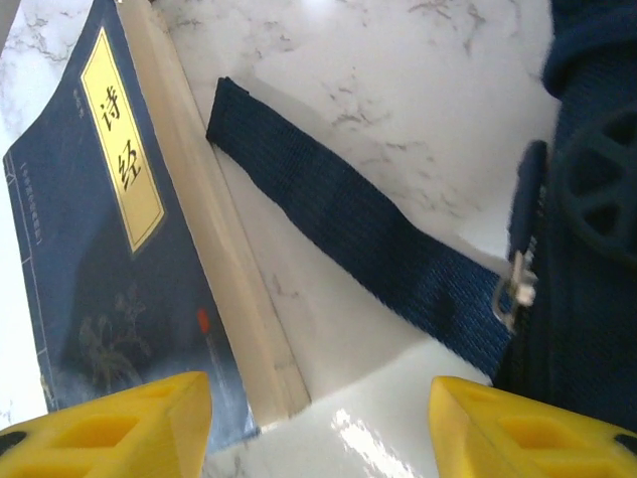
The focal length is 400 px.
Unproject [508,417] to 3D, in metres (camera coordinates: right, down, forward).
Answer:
(0.034, 0.032, 0.070)

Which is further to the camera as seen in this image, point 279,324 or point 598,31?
point 279,324

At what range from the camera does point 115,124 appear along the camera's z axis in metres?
0.161

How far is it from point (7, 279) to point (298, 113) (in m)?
0.207

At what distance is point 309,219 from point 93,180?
11.0 cm

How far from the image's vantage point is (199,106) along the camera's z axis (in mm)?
165

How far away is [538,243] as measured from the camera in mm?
87

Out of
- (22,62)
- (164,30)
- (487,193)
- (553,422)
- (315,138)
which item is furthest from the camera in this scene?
(22,62)

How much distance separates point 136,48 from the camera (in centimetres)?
15.5

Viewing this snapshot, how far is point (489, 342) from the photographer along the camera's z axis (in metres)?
0.097

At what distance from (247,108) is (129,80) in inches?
1.97

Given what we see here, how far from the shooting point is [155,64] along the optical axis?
158 mm

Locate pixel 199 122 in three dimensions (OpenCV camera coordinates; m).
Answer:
(-0.048, -0.047, 0.159)

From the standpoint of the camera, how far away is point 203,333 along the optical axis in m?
0.127

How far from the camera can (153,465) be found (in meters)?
0.064

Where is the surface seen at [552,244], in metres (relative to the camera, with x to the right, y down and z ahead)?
(0.049, 0.001, 0.082)

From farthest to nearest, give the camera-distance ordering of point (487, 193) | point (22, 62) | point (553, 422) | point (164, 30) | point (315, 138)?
1. point (22, 62)
2. point (164, 30)
3. point (315, 138)
4. point (487, 193)
5. point (553, 422)

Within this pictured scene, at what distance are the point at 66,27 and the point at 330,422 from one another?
0.251m

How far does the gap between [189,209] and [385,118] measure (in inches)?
2.81

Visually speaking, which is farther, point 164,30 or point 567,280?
point 164,30

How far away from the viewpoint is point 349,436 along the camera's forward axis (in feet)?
0.392

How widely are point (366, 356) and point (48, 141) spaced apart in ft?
0.629

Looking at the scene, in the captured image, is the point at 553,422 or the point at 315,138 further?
the point at 315,138
